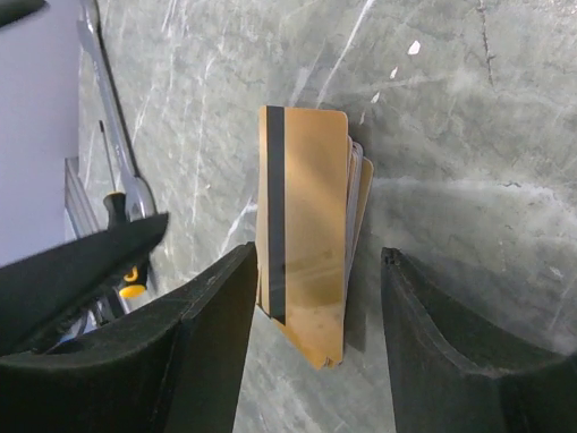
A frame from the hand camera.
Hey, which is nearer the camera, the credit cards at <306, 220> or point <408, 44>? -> Point <408, 44>
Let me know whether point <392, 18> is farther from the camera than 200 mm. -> Nope
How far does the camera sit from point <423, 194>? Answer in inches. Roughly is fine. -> 5 in
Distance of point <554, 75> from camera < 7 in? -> Yep
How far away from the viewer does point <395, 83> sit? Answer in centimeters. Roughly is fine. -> 14 cm
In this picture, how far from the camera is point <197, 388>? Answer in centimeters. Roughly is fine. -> 9 cm
